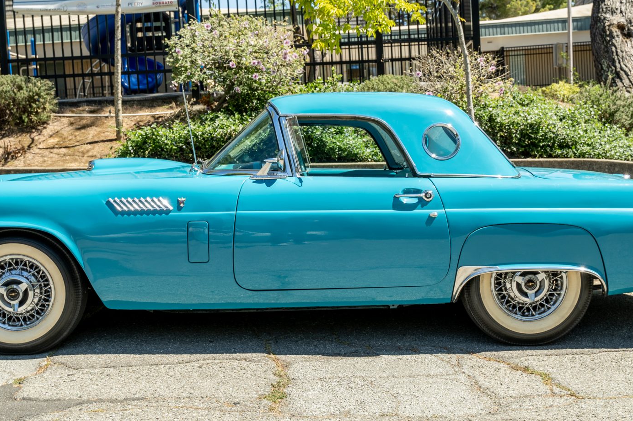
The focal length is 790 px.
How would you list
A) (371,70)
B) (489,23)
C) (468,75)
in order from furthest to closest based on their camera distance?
1. (489,23)
2. (371,70)
3. (468,75)

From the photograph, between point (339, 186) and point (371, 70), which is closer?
point (339, 186)

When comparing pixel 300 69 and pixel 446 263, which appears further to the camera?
pixel 300 69

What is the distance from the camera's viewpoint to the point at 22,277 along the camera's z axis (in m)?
4.60

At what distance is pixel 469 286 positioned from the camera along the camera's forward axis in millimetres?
4733

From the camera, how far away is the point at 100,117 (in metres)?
12.1

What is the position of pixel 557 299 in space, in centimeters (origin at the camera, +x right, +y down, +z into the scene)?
(144, 53, 473)

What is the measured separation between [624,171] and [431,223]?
539 cm

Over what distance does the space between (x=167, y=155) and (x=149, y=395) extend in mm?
6177

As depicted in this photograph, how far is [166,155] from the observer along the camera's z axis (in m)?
9.89

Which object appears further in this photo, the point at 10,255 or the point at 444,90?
the point at 444,90

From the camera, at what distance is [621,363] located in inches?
176

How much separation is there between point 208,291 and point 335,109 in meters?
1.35

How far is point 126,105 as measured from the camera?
1246 centimetres

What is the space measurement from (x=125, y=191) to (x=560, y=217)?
2514 mm

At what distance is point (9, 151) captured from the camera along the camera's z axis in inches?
426

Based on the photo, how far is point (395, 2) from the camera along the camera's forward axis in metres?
9.06

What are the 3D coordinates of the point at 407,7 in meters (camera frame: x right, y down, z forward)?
(1.07, -2.40, 9.34)

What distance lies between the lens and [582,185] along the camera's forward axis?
465cm

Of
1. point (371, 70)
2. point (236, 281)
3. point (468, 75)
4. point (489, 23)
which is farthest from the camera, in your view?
point (489, 23)

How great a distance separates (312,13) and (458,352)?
6037mm

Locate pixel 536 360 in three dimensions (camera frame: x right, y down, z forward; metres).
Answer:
(1.25, 0.85, 4.51)

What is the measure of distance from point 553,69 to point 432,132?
27.4 m
